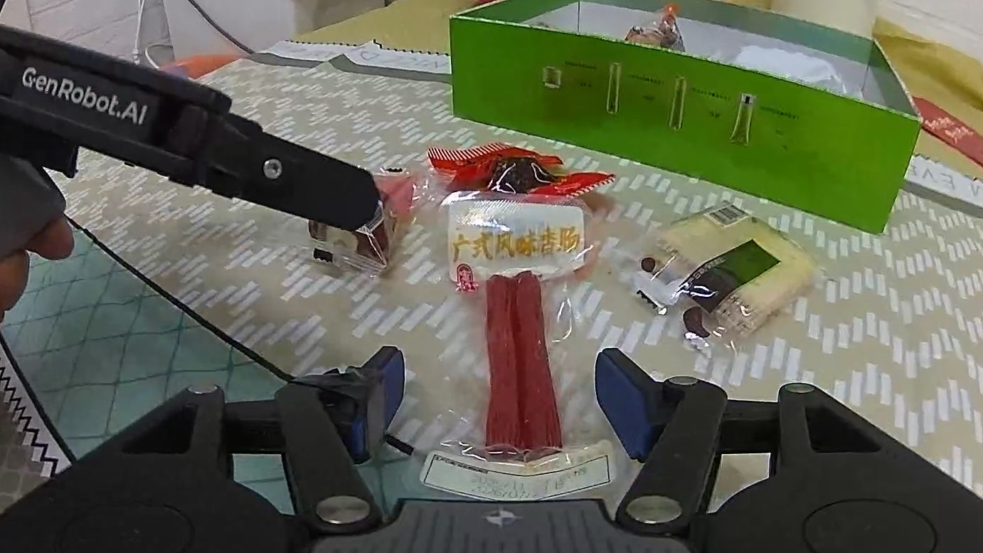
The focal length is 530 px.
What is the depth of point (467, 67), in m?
0.321
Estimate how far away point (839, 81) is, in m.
0.235
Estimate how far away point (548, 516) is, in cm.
5.4
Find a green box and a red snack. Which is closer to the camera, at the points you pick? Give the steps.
Green box: pixel (541, 63), depth ≈ 29.3 cm
Red snack: pixel (501, 169), depth ≈ 25.8 cm
Depths: 25.8 < 29.3
Closer to the camera: red snack
